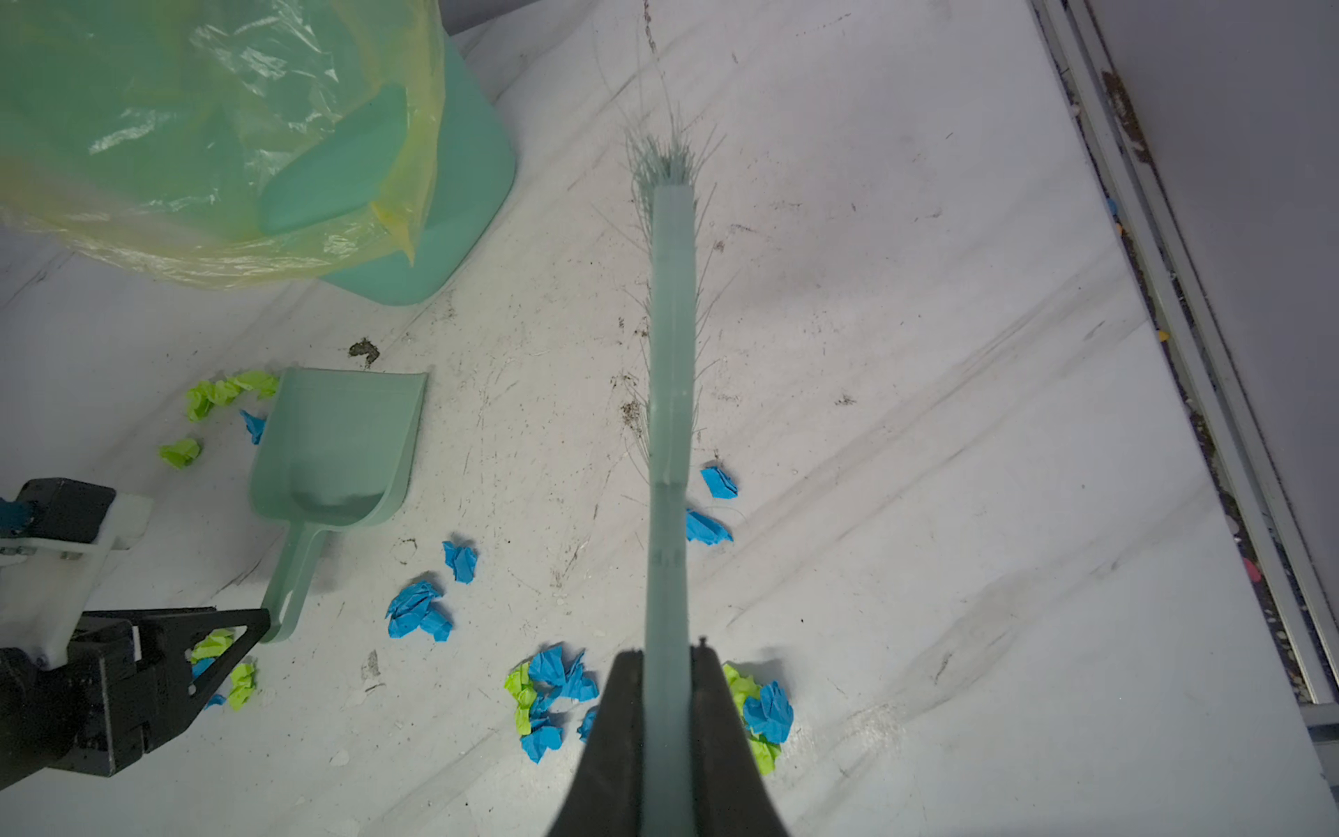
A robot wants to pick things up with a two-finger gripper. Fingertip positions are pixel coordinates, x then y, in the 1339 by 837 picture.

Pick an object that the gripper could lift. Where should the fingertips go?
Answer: [[437, 563], [485, 563]]

